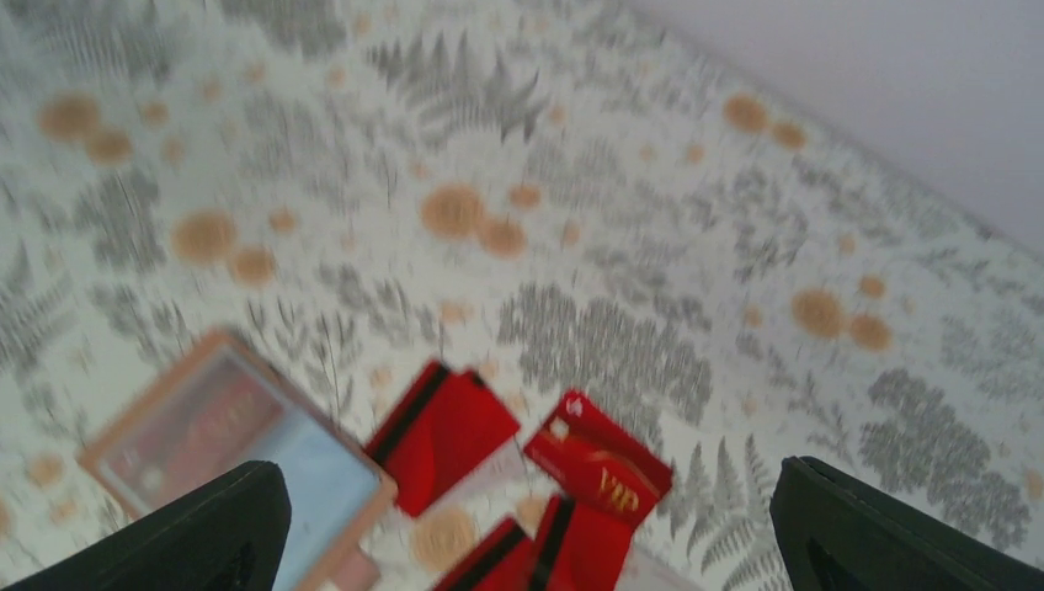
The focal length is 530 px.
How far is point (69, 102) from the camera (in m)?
0.39
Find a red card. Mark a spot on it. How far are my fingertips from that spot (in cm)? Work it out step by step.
Where the fingertips would meet: pixel (535, 488), depth: about 9.5 cm
Red card: pixel (447, 425), depth: about 33.2 cm
Ahead = object depth - fingertip depth = 33.2 - 9.5 = 23.7 cm
Right of the fingertips: about -5.0 cm
Down from the fingertips: about 4.4 cm
Total distance = sqrt(ahead^2 + right^2 + down^2) = sqrt(23.7^2 + (-5.0)^2 + 4.4^2) = 24.6 cm
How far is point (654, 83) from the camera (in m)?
0.45
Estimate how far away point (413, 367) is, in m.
0.35
